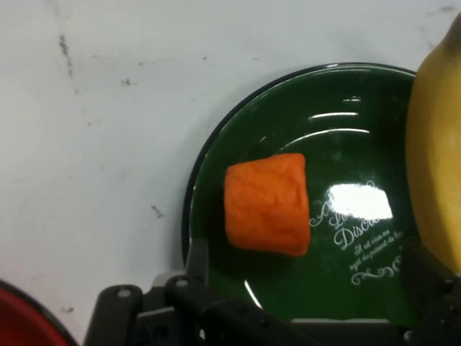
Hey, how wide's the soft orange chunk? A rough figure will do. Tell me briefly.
5cm
